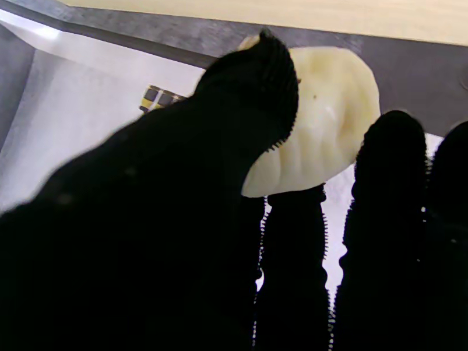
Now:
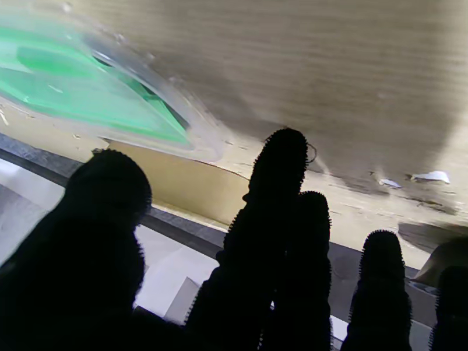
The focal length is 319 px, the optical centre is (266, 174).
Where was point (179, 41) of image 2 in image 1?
out of view
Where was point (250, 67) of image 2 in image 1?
out of view
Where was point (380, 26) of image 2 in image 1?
out of view
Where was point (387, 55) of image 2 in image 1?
out of view
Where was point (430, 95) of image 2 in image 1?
out of view
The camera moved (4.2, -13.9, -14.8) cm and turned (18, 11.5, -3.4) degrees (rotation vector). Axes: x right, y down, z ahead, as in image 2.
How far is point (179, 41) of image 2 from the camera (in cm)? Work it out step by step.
Match in image 1: out of view, so can't triangulate
Depth ≈ 8.8 cm
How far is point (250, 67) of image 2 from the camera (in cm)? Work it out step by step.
Match in image 1: out of view, so can't triangulate
Depth ≈ 8.7 cm
